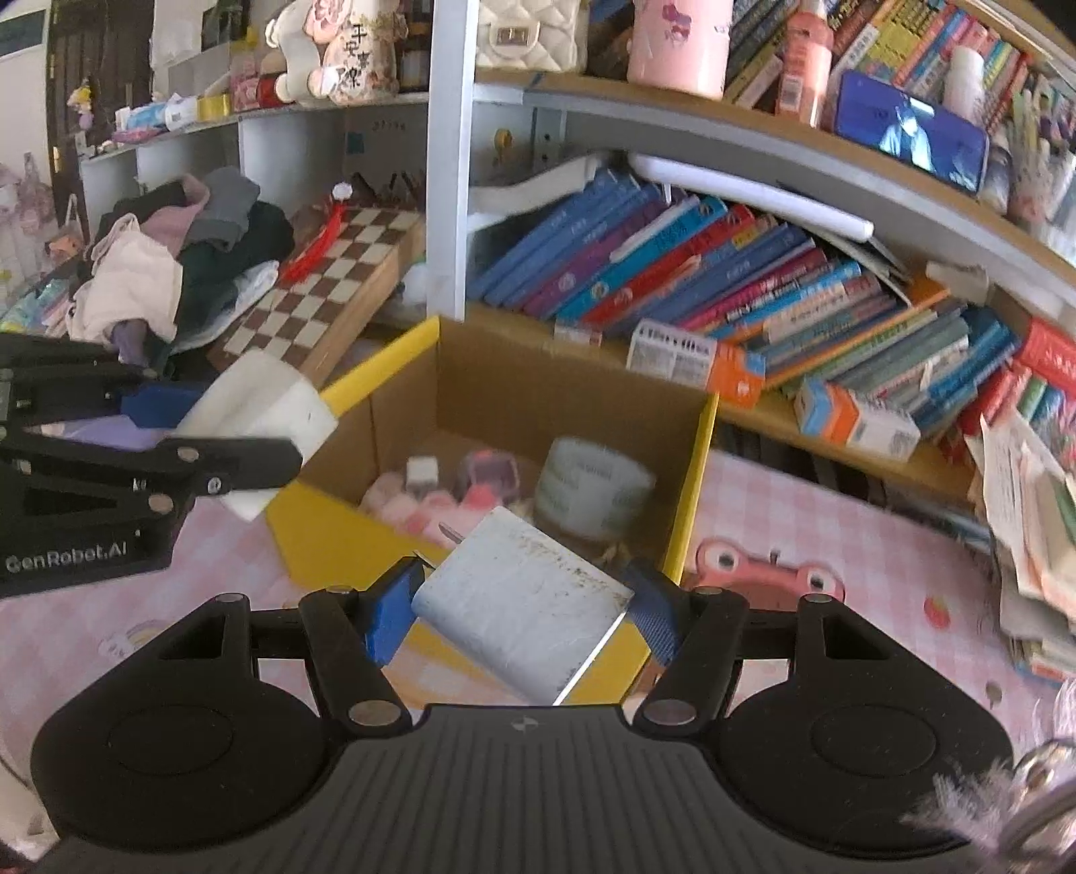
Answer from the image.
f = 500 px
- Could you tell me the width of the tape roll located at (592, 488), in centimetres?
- 7.6 cm.
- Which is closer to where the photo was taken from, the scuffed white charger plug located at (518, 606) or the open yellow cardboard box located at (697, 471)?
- The scuffed white charger plug.
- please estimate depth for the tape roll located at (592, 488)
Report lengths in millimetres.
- 332 mm.
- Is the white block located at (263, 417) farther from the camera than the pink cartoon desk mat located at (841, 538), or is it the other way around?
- The pink cartoon desk mat.
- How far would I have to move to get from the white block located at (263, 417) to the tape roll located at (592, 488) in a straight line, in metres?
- 0.227 m.
